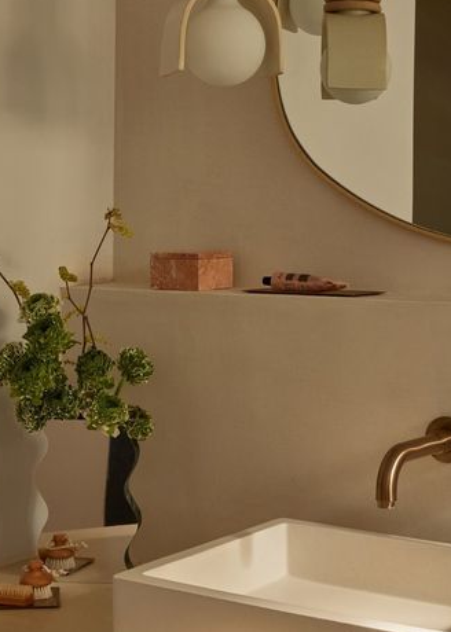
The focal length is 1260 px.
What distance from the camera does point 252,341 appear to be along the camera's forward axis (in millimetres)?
1962

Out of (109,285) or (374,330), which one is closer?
(374,330)

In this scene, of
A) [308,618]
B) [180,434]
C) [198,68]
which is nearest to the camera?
[308,618]

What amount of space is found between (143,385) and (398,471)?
607 mm

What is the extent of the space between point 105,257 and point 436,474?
764mm

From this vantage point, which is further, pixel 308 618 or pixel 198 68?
pixel 198 68

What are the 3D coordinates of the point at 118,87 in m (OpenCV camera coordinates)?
(-0.19, -0.41, 2.25)

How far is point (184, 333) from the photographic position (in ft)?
6.68

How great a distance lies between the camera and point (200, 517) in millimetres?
2045

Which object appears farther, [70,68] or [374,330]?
[70,68]

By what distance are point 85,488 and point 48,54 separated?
73 cm

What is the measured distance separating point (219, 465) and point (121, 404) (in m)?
0.20

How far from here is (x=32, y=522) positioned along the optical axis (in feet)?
7.00

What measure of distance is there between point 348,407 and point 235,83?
1.67 ft

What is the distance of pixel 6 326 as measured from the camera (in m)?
2.07

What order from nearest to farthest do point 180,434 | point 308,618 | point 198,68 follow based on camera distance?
1. point 308,618
2. point 198,68
3. point 180,434

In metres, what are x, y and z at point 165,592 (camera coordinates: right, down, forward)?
(-0.07, 0.33, 1.52)

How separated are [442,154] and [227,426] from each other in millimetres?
547

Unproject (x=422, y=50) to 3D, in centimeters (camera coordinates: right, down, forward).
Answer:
(29, -39, 184)

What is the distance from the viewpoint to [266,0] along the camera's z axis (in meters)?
1.71

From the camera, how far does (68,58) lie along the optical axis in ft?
7.07

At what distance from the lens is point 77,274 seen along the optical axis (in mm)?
2184

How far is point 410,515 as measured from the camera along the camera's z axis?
1817mm
